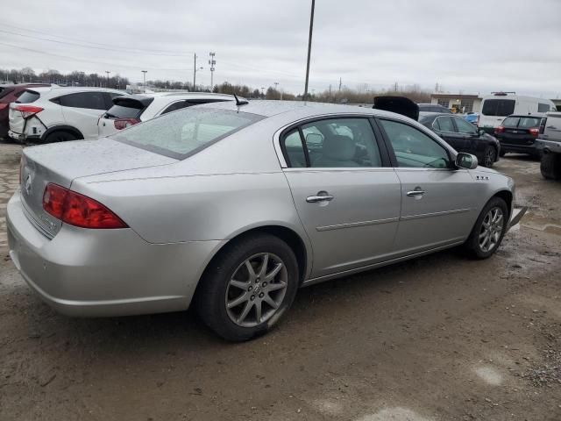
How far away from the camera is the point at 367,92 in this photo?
65.1 metres

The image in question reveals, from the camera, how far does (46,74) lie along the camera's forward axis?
2729 inches

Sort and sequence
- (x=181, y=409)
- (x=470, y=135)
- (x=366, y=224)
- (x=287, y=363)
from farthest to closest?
(x=470, y=135), (x=366, y=224), (x=287, y=363), (x=181, y=409)

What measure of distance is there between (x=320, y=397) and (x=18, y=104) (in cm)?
908

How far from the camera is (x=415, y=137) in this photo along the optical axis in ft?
13.8

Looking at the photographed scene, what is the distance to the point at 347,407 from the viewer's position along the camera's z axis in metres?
2.52

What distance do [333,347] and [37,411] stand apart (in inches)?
68.3

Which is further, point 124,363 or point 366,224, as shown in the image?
point 366,224

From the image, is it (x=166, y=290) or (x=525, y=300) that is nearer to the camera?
(x=166, y=290)

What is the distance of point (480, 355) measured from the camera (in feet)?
10.2

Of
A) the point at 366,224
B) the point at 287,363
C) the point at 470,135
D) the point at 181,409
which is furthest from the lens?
the point at 470,135

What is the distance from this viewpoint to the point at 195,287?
2766mm

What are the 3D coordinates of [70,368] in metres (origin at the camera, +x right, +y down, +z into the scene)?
(-1.21, 0.91, 2.72)

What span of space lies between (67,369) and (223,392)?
916 millimetres

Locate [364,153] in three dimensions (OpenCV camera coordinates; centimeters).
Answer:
(66, -44, 371)

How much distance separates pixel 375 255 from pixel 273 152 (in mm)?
1273

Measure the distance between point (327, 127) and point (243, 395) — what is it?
1.97m

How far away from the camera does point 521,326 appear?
3564mm

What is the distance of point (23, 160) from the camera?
315 centimetres

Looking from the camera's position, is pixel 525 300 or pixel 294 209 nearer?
pixel 294 209

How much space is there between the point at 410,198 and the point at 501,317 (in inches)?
45.6

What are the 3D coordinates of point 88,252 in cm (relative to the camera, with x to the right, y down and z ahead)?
(-98, 21, 242)

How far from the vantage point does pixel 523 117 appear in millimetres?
14648
